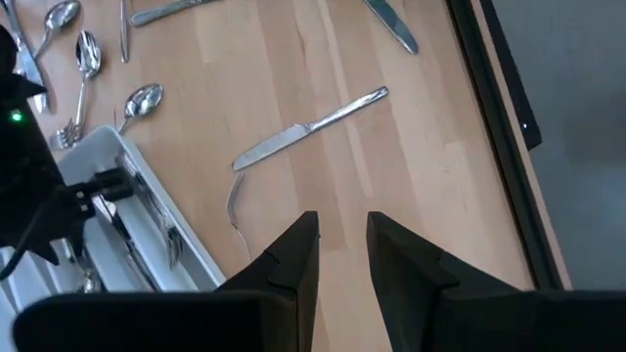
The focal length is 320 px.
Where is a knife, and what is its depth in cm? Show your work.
Position in the image: (298, 131)
Edges: (232, 165), (385, 87)
Size in pixels = √((385 − 232)² + (165 − 87)²) = 172 px
True size ≈ 22.4 cm
Depth = focal length × true size ÷ size in pixels = 320 × 22.4 ÷ 172 = 41.7 cm
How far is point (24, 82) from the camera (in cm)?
31.7
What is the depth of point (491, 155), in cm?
37.6
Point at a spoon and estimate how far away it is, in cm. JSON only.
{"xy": [142, 103], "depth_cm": 44.8}
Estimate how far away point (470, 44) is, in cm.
38.3
